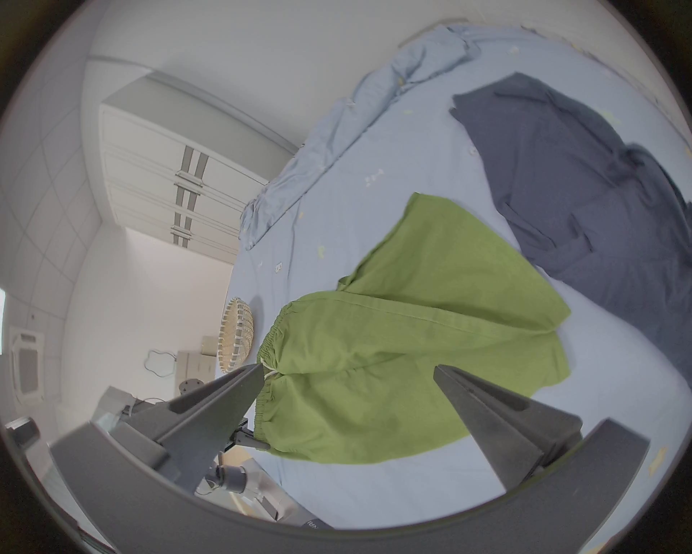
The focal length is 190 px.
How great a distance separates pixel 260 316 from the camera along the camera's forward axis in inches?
22.95

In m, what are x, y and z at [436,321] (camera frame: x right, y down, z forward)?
(0.088, 0.043, 0.168)

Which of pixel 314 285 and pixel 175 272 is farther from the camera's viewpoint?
pixel 175 272

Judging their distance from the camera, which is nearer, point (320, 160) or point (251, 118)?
point (320, 160)

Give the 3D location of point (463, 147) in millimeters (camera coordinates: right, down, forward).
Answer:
(191, -209, 232)

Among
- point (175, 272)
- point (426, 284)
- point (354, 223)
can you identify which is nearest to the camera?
point (426, 284)

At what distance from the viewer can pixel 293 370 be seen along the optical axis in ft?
1.021

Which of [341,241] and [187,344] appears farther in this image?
[187,344]

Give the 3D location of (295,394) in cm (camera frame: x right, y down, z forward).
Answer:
(-8.6, 20.1, 28.2)

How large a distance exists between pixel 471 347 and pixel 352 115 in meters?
0.663

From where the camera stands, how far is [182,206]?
1269 mm

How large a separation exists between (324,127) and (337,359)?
2.534ft

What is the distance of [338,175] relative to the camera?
19.64 inches

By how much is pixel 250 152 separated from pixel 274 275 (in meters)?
1.158

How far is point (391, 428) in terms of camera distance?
18.6cm

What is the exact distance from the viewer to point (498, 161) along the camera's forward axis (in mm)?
182

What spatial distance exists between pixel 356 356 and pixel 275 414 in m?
0.247

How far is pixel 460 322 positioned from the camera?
0.152 m

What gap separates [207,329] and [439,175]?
3466 millimetres

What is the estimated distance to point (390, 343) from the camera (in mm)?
193

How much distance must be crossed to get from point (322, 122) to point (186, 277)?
306.7 centimetres

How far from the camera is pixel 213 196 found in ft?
4.083

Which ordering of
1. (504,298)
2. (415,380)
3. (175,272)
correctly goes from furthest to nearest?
(175,272)
(415,380)
(504,298)
